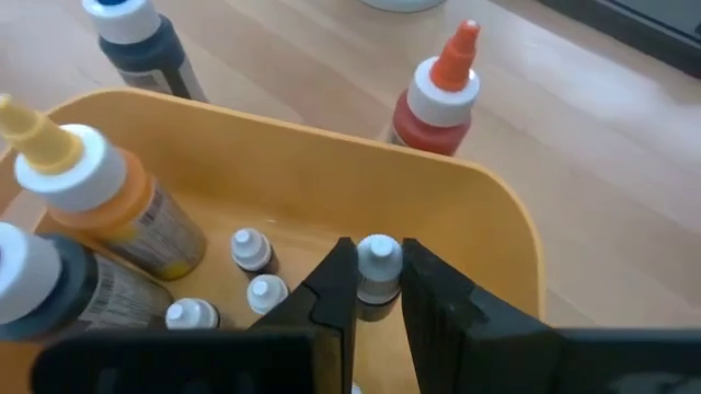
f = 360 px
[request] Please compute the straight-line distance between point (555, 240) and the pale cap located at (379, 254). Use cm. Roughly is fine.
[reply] approx 17 cm
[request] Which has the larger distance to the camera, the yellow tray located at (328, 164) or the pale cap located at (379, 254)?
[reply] Farther: the yellow tray
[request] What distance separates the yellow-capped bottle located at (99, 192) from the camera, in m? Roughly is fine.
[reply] Depth: 0.12 m.
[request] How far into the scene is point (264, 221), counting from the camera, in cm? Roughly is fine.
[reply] About 21 cm from the camera.
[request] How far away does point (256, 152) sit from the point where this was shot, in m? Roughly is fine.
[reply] 0.17 m.
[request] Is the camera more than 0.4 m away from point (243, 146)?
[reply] no
